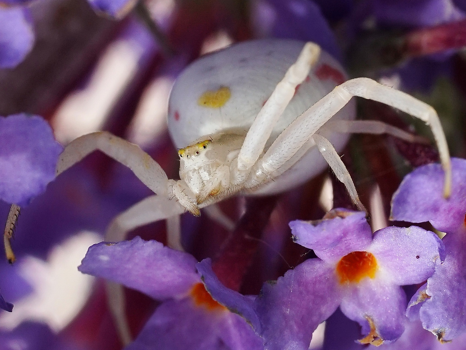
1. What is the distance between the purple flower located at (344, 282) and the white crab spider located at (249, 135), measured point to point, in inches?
roughly 0.4 in
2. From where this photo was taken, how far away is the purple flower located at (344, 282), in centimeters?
roughly 5.2 cm
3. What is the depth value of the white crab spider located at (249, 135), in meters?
roughly 0.056 m
